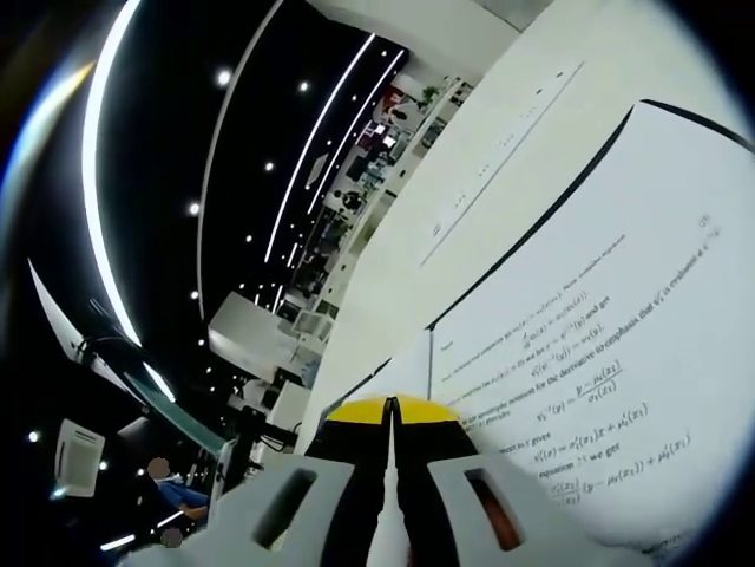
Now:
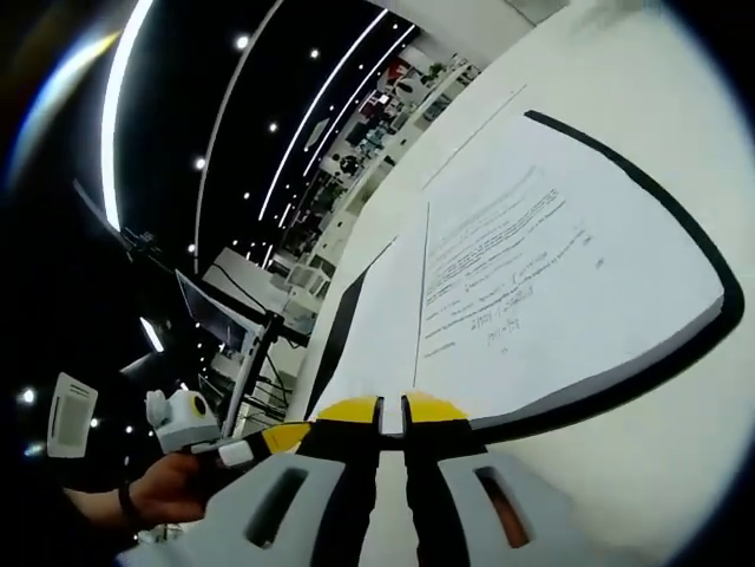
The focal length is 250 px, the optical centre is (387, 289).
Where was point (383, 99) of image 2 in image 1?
[380, 130]
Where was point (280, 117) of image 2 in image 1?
[276, 155]
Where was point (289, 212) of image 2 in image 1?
[297, 251]
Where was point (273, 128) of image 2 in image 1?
[269, 167]
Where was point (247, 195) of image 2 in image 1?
[249, 238]
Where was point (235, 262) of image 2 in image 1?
[242, 308]
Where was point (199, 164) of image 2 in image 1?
[194, 210]
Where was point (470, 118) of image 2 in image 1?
[497, 134]
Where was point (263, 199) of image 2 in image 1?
[267, 240]
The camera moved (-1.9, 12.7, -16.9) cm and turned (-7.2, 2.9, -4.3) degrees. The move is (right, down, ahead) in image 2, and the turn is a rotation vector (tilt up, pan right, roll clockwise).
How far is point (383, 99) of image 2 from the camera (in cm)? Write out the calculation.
Same point in image 1: (380, 130)
Lens distortion: too large to triangulate
Estimated depth: about 397.5 cm
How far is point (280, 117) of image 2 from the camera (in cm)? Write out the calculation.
Same point in image 1: (276, 155)
Lens distortion: too large to triangulate
Estimated depth: about 347.2 cm
